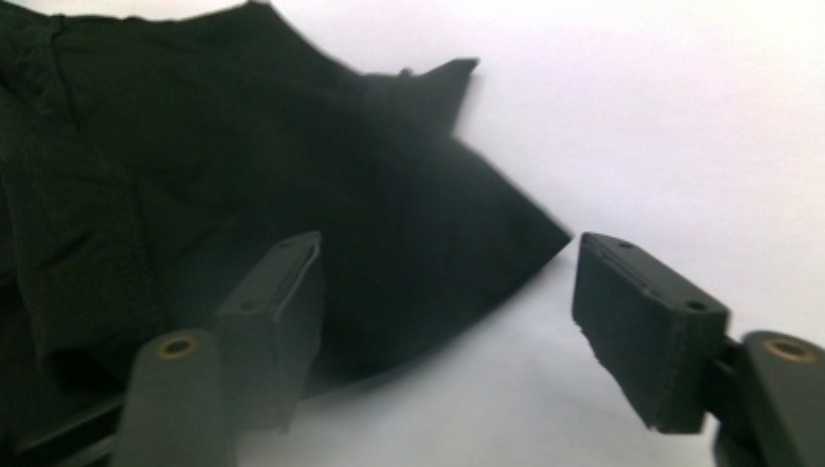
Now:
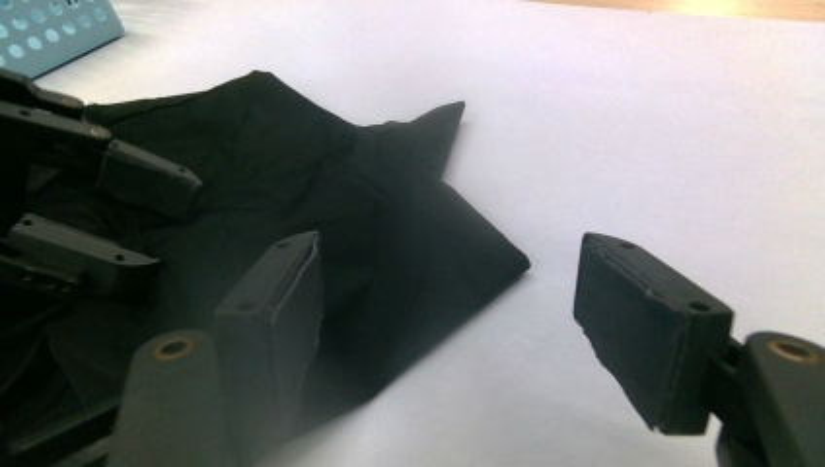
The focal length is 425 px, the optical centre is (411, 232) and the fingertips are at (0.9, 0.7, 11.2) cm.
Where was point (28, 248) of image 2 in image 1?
out of view
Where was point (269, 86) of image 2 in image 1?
[267, 21]
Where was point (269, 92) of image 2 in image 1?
[267, 28]
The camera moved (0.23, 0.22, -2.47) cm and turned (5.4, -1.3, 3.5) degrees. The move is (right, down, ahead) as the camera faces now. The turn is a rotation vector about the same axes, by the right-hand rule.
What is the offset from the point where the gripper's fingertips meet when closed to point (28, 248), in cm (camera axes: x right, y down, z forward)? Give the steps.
Match in image 1: out of view, so can't triangulate
Estimated depth ≈ 15.3 cm
Right of the camera ≈ -14.0 cm
Down from the camera ≈ 0.6 cm
From the fingertips = (right, down, depth) - fingertips = (-14.0, 0.6, 15.3) - (0.9, 0.7, 11.2) = (-14.9, -0.1, 4.1) cm
Would the fingertips close on that exact spot? no
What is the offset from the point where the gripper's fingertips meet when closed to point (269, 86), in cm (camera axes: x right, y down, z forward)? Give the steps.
Match in image 1: (267, 21)
Lens distortion: small
With the camera's turn undone = (267, 21) rotated by (-5.4, 1.3, -3.5) degrees = (272, 78)
Parallax in y = 78 - 86 = -8 px, too small to triangulate
Estimated depth ≈ 26.8 cm
Right of the camera = (x - centre x) * depth / focal length = (269 - 411) * 26.8 / 425 = -9.0 cm
Down from the camera = (y - centre y) * depth / focal length = (86 - 232) * 26.8 / 425 = -9.2 cm
From the fingertips = (right, down, depth) - fingertips = (-9.0, -9.2, 26.8) - (0.9, 0.7, 11.2) = (-9.9, -9.9, 15.6) cm
Would the fingertips close on that exact spot? no
